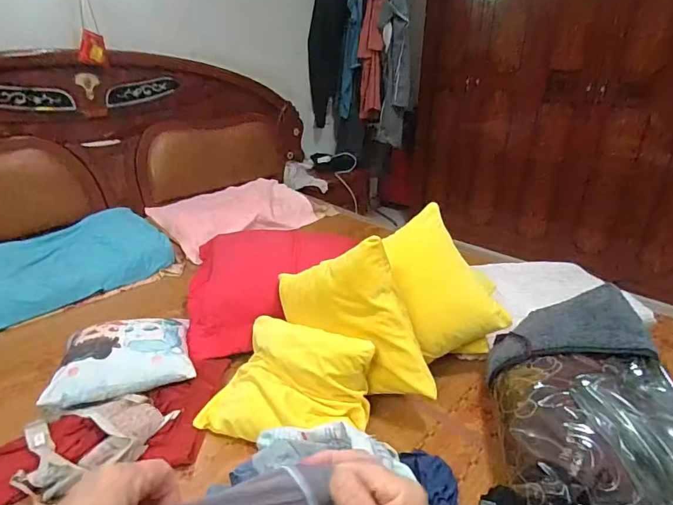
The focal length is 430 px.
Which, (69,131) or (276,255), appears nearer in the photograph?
(276,255)

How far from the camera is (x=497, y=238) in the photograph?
255.0 centimetres

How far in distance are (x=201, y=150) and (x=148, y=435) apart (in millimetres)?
1345

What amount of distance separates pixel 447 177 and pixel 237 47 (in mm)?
1446

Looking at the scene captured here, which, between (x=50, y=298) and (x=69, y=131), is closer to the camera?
(x=50, y=298)

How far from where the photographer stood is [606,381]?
75.4 centimetres

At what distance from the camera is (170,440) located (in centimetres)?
87.0

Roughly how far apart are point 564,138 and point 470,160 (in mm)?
514

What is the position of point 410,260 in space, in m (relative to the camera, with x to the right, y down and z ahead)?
(0.184, 0.020, 1.072)

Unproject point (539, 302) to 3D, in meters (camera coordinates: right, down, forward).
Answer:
(0.581, 0.142, 1.220)

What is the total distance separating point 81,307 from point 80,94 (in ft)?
2.777

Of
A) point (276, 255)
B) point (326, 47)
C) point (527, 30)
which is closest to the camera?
point (276, 255)

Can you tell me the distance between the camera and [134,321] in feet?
3.565

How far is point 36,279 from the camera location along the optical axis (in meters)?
1.348

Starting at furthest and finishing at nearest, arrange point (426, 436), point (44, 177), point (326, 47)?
point (326, 47) → point (44, 177) → point (426, 436)

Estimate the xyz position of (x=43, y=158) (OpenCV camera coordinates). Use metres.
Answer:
(-1.252, -0.400, 1.857)

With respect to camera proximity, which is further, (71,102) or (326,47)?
(326,47)

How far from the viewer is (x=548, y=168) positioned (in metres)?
2.258

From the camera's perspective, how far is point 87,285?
138.7 cm

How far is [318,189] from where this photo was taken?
2.253 m

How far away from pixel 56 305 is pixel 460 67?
7.318ft

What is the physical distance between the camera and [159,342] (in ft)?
3.321

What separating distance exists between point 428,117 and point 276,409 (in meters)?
2.198
